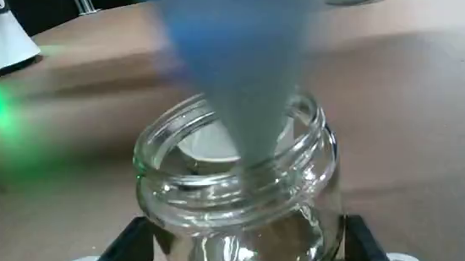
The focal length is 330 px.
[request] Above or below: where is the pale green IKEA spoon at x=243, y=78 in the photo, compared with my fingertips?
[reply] above
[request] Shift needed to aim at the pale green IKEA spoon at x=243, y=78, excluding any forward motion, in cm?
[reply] left by 0.1 and up by 6.8
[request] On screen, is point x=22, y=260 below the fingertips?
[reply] yes
